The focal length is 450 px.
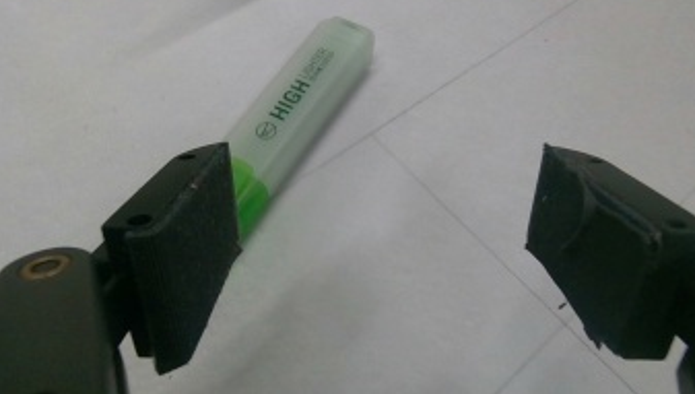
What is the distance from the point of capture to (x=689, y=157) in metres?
0.17

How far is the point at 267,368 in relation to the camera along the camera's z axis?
12.7 centimetres

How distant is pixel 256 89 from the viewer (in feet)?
0.59

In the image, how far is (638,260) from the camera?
0.244 ft

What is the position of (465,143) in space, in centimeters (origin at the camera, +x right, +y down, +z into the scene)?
(4.4, -2.0, 16.8)

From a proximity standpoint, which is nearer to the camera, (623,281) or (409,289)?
(623,281)

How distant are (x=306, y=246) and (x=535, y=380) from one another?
80mm

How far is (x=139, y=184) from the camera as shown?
0.513 ft

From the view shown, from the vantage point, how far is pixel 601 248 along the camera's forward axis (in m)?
0.08

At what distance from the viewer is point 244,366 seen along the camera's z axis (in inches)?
5.02

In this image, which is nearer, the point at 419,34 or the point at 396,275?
the point at 396,275

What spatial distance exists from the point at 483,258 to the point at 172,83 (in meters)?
0.14

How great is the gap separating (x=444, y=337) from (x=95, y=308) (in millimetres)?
98

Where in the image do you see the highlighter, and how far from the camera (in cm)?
(304, 104), 15.9 cm

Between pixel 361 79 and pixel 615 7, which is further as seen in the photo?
pixel 615 7

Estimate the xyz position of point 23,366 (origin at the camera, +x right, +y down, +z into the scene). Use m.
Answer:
(-0.040, 0.021, 0.054)

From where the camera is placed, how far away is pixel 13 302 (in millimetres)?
65

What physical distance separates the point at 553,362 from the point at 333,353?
0.07 m
